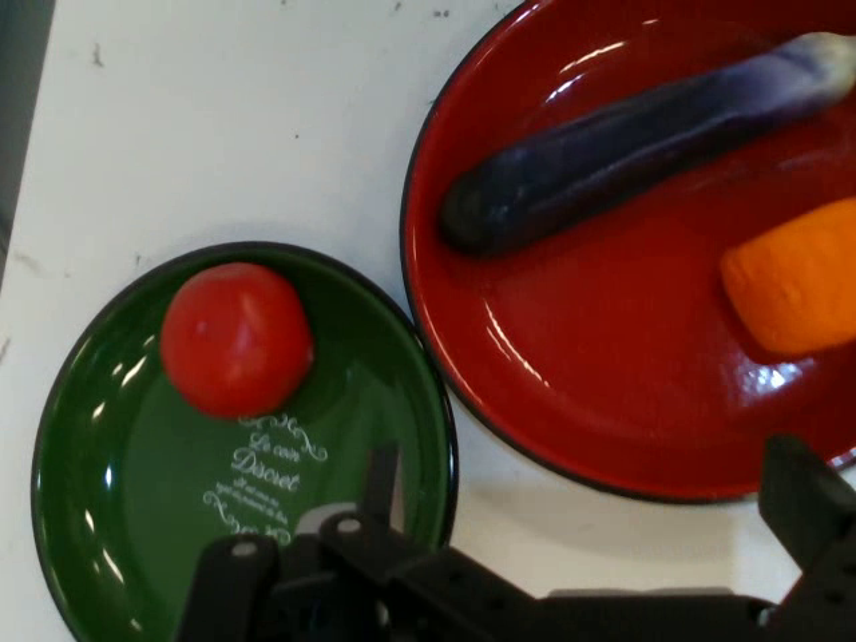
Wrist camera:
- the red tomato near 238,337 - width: 7.0 centimeters
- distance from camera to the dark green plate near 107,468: 42.8 centimeters
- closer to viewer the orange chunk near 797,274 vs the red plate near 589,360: The orange chunk
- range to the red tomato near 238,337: 36.6 centimeters
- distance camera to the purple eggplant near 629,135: 35.0 centimeters
